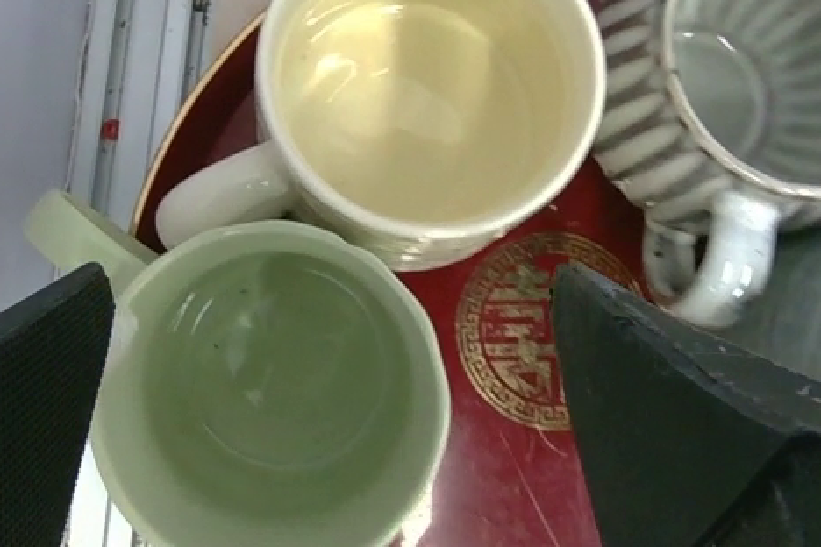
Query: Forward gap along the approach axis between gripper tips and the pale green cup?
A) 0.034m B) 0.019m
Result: B)
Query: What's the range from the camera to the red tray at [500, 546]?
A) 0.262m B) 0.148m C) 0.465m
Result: A)
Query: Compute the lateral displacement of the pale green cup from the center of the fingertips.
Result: Left: 0.018m
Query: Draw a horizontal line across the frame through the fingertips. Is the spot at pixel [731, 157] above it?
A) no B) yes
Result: B)
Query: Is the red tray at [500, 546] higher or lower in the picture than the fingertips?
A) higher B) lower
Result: B)
